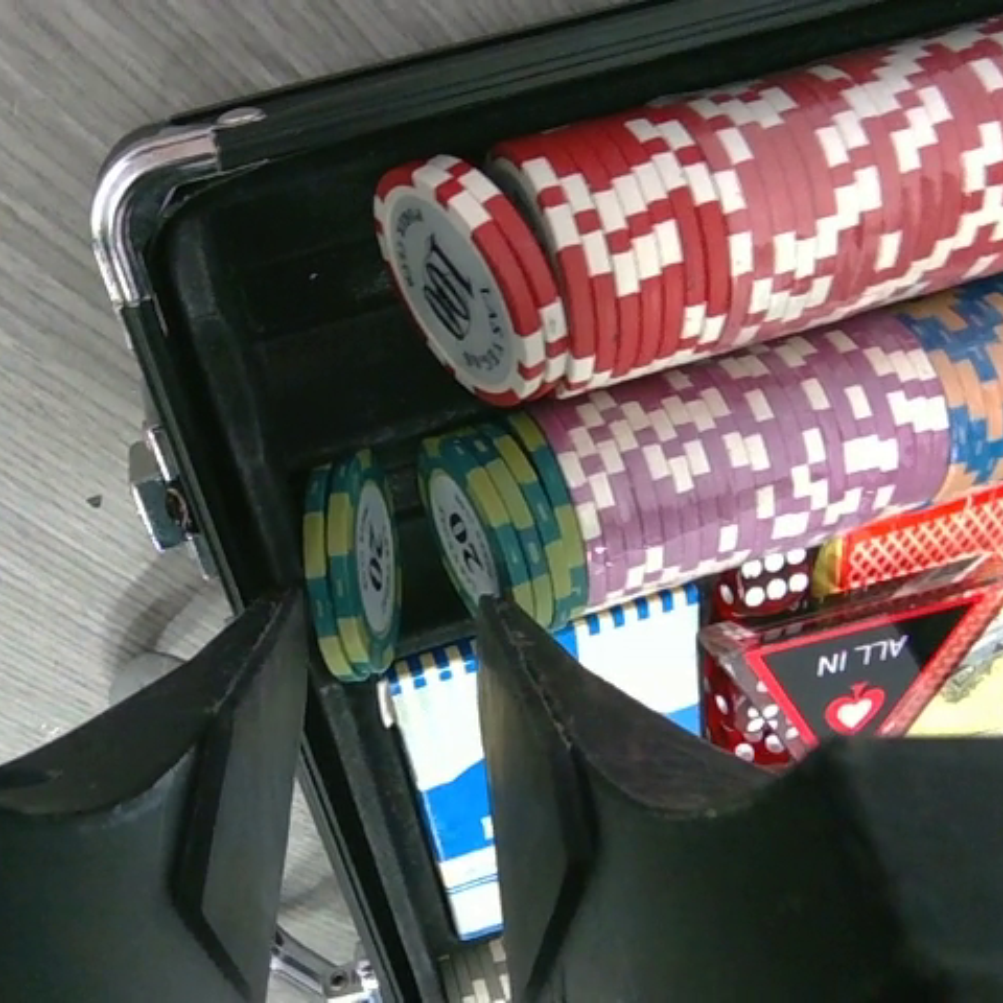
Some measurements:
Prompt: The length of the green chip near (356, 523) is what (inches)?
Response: 1.4 inches, roughly.

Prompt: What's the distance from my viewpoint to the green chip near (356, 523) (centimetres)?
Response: 14.5 centimetres or so.

